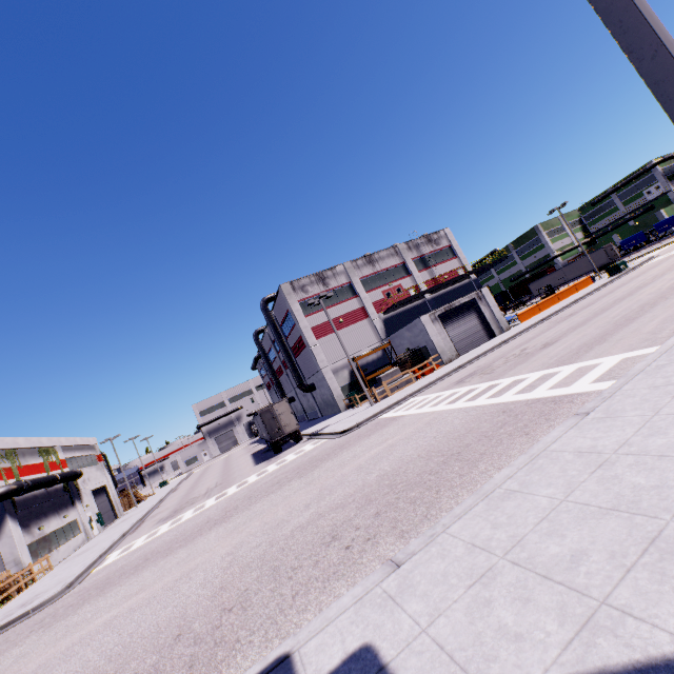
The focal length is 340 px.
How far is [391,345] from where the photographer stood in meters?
36.0

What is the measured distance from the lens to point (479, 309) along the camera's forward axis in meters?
33.2

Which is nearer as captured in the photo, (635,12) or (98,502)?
(635,12)

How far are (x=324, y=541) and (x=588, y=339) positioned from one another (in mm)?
13845

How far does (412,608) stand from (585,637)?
74.7 inches

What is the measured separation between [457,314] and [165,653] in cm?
3117

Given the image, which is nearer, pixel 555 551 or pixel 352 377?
pixel 555 551

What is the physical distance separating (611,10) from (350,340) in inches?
1361

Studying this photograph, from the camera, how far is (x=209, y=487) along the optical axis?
2973cm

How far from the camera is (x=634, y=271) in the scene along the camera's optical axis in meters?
33.0

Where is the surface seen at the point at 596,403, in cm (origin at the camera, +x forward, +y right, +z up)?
(718, 553, -143)

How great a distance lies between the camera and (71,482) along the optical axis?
1356 inches

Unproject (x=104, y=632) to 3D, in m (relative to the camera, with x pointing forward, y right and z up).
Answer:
(8.90, -6.13, -7.80)

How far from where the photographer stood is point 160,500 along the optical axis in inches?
1497

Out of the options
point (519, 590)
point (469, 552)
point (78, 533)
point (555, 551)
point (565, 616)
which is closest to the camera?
point (565, 616)

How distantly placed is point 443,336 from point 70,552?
38426 mm

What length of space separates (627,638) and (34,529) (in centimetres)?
3749

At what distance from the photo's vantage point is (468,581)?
4113mm

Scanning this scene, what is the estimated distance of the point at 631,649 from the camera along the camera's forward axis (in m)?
2.63

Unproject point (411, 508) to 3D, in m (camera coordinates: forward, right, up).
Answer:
(7.34, 1.62, -3.73)

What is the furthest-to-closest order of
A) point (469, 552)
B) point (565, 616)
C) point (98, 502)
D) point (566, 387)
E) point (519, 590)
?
point (98, 502), point (566, 387), point (469, 552), point (519, 590), point (565, 616)

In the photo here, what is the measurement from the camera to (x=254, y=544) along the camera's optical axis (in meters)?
9.85

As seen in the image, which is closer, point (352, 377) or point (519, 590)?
point (519, 590)
